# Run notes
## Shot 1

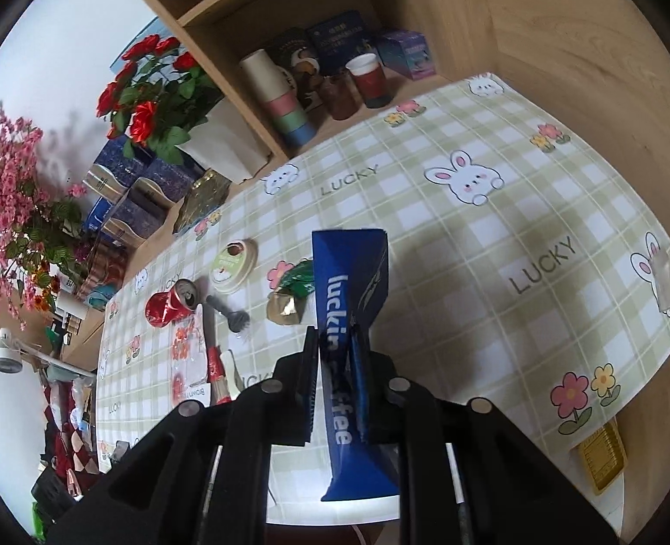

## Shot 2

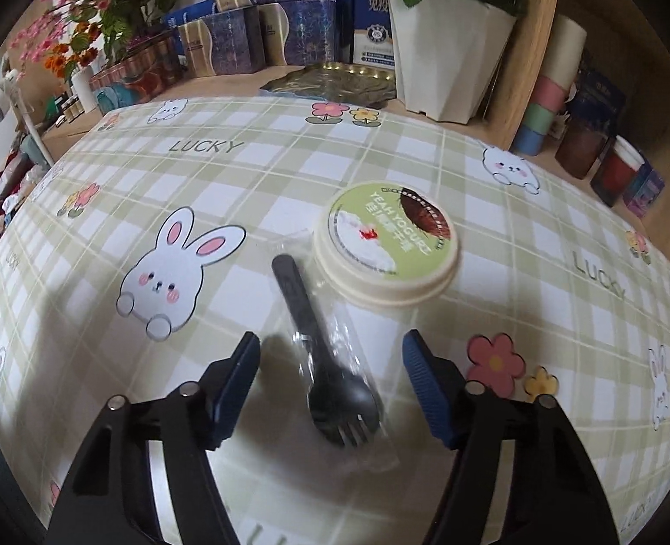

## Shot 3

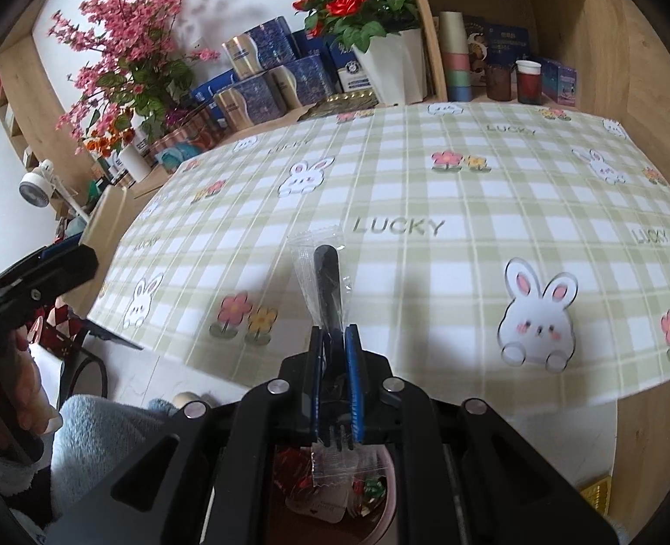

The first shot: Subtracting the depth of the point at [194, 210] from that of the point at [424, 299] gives -15 inches.
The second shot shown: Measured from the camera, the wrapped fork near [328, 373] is 5 inches away.
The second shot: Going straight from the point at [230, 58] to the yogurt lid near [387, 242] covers 23 inches.
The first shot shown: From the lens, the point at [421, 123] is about 15 inches away.
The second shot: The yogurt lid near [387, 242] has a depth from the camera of 6 inches.
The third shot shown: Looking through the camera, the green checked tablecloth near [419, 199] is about 11 inches away.
